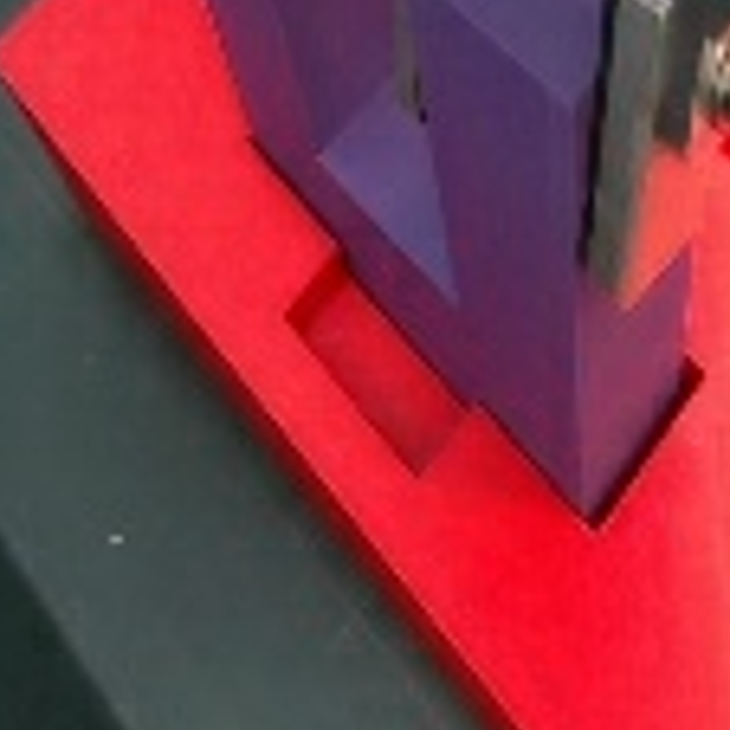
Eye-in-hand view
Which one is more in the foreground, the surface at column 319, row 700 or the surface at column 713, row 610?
The surface at column 713, row 610

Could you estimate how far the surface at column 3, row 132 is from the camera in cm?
About 31.5 centimeters

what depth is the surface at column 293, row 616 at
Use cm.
About 25.2 centimeters

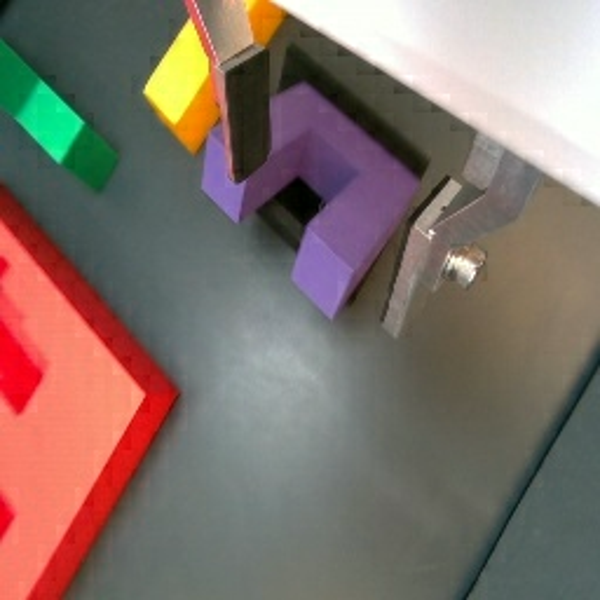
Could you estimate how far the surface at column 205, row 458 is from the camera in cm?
About 27.4 centimeters

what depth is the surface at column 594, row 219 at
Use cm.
About 25.7 centimeters

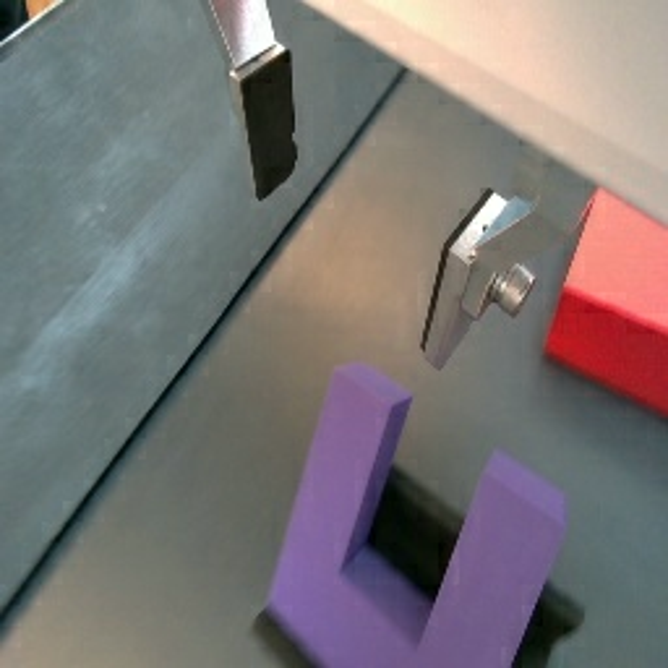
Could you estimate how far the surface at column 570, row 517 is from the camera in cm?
About 22.6 centimeters

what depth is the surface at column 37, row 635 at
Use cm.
About 24.4 centimeters

